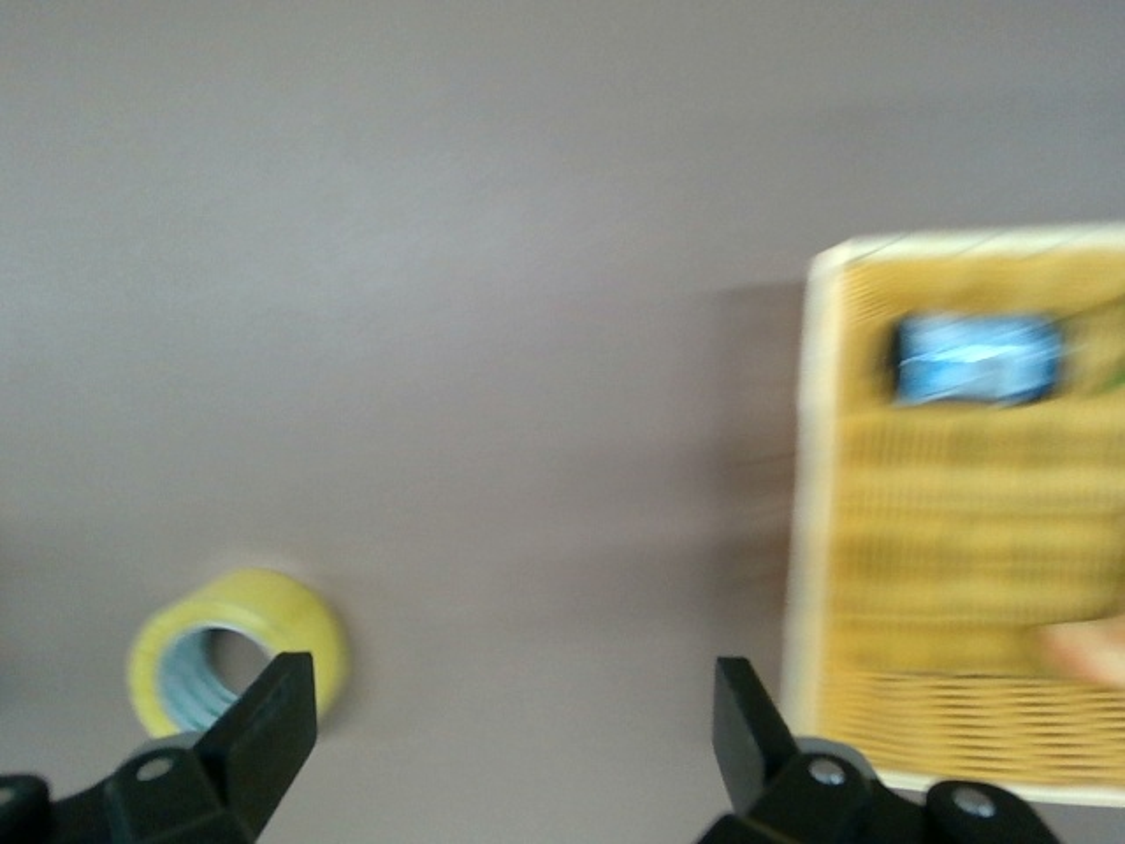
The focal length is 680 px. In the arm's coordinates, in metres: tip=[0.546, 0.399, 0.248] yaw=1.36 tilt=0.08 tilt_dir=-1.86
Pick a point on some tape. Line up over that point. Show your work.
Tape: pixel (178, 693)
Going straight down, the gripper lands at: (575, 486)
Offset right in the picture ≈ -0.238 m
Offset up in the picture ≈ -0.122 m
Picture right, in the arm's axes = (cos(yaw), sin(yaw)) = (cos(1.36), sin(1.36)) = (0.209, 0.978)
Picture up, in the arm's axes = (-sin(yaw), cos(yaw)) = (-0.978, 0.209)
Move = offset right × picture right + offset up × picture up = -0.238 × (0.209, 0.978) + (-0.122) × (-0.978, 0.209) = (0.070, -0.258) m
New position = tip + move = (0.546, 0.399) + (0.070, -0.258) = (0.616, 0.141) m
Distance to move = √(0.070² + (-0.258)²) = 0.267 m
Lined up before moving (within 0.02 m)? 0.267 ≥ 0.02, so no
